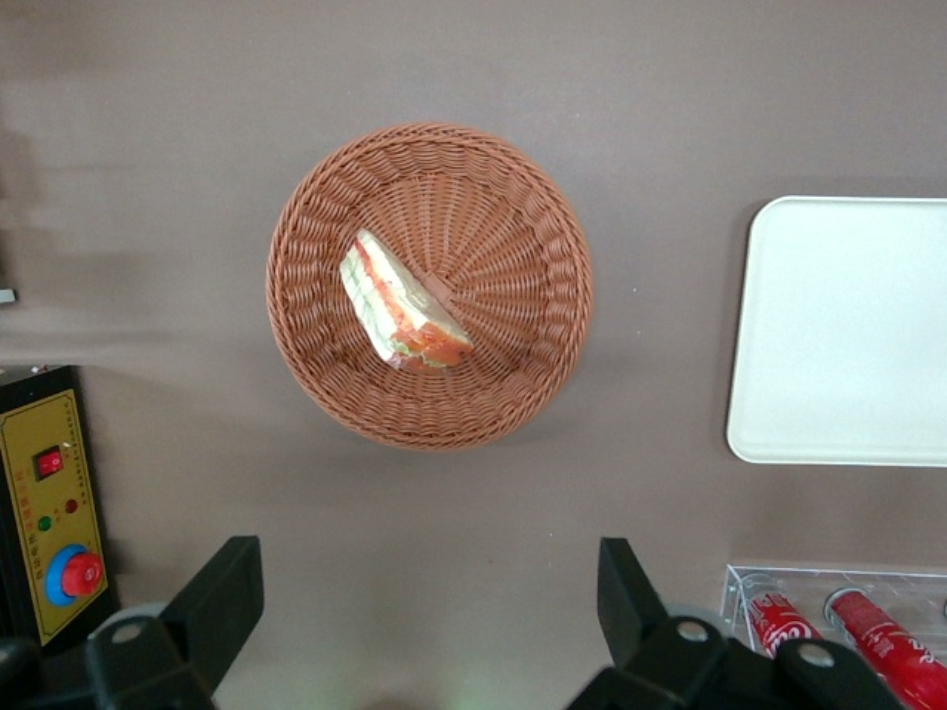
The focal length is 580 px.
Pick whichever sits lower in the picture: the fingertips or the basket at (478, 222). The fingertips are lower in the picture.
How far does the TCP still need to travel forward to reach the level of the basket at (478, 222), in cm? Along the tool axis, the basket at (478, 222) sits beyond the tool tip by 40.4 centimeters.
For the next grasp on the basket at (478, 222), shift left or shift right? To grasp the basket at (478, 222), the jaws have to slide right.
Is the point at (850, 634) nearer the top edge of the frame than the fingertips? No.
